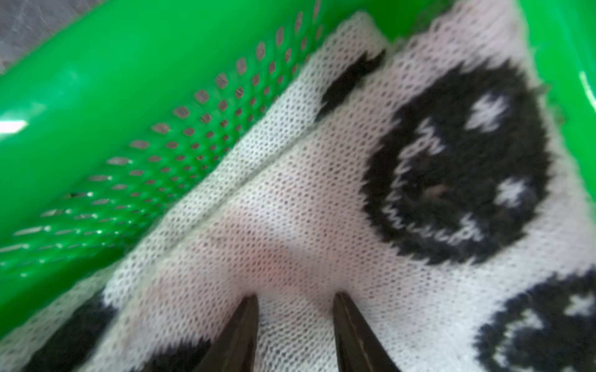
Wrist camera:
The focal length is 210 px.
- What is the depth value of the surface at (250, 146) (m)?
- 0.09 meters
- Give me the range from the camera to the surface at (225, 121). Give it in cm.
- 8 centimeters
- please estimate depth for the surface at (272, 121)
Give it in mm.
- 84 millimeters
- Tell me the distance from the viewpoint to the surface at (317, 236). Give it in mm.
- 87 millimeters
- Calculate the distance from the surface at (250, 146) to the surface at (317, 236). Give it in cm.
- 4 centimeters
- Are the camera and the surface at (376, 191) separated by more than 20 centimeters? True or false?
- false
